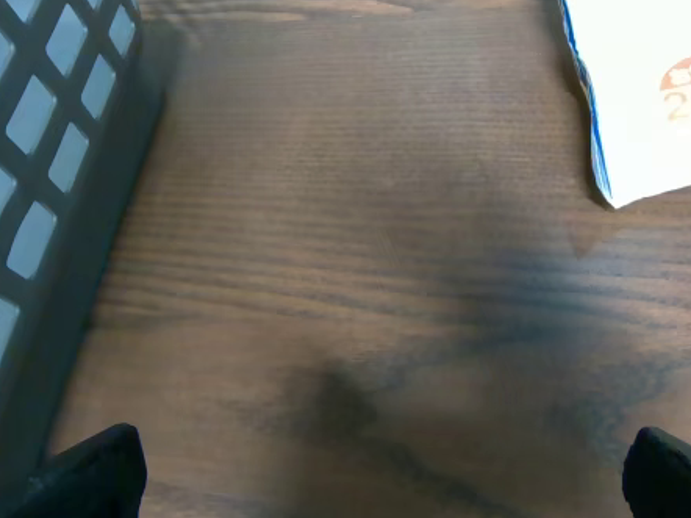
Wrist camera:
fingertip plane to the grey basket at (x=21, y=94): 99 millimeters
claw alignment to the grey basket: Left by 115 millimeters / up by 53 millimeters
